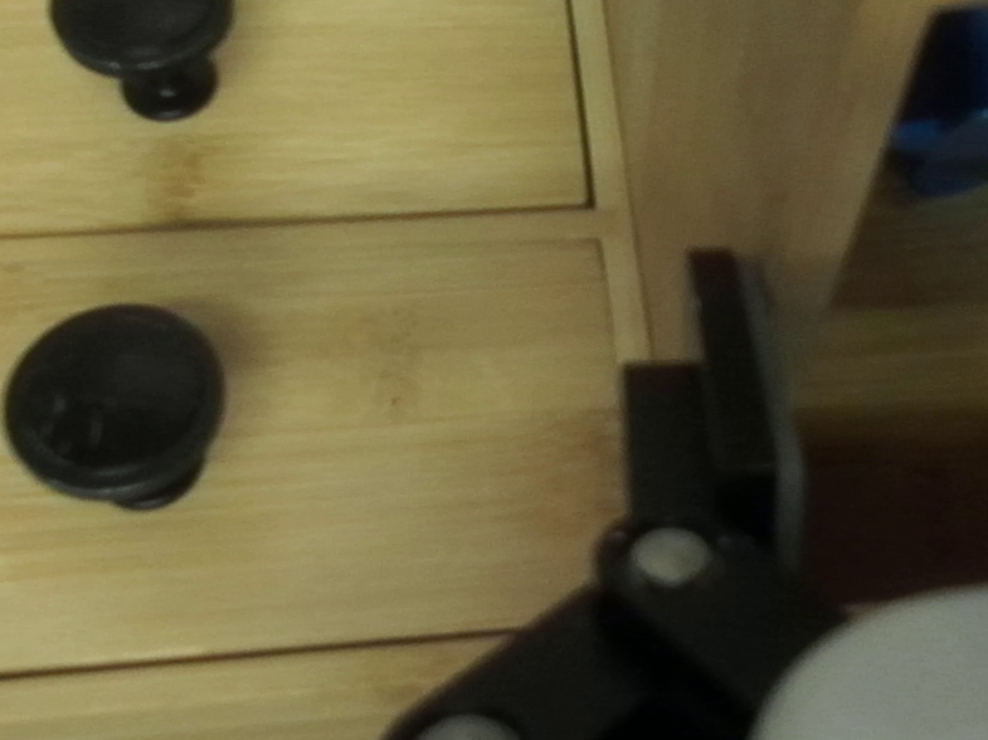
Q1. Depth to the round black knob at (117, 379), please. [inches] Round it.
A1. 8 inches

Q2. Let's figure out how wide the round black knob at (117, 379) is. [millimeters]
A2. 30 millimeters

